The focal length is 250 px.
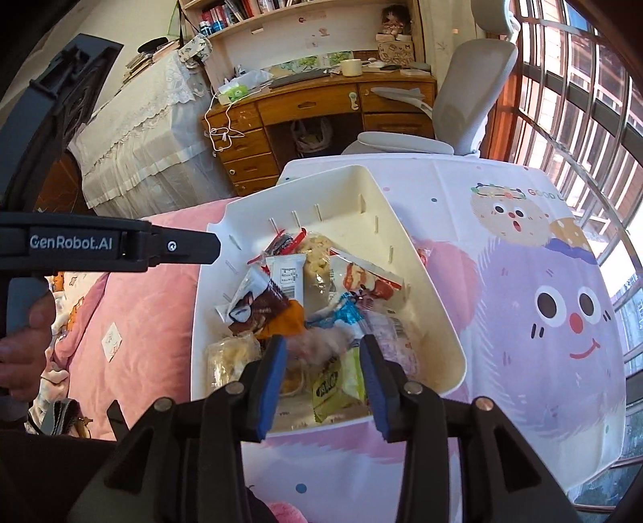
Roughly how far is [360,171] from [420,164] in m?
0.21

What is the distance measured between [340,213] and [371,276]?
171 mm

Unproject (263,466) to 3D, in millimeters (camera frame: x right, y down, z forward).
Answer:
(-69, 220, 217)

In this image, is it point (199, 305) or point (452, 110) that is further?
point (452, 110)

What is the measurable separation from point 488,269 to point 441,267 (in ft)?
0.24

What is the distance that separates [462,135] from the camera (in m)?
0.50

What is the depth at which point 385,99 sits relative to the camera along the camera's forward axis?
867mm

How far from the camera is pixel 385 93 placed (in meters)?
0.81

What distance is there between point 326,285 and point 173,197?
5.198 ft

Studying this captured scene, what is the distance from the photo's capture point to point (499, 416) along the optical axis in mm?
53

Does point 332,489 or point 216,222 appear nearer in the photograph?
point 332,489

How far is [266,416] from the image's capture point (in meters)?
0.07

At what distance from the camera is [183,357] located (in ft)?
1.60

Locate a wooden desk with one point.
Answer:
[321, 117]

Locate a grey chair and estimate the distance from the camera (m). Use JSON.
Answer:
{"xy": [461, 105], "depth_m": 0.524}

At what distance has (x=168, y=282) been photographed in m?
0.60

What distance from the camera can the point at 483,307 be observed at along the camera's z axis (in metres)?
0.27

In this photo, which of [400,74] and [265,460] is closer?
[265,460]

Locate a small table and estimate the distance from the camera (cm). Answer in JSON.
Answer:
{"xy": [522, 250], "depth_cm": 29.7}

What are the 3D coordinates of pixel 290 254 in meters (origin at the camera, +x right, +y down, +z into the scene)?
(-0.045, -0.032, 0.336)
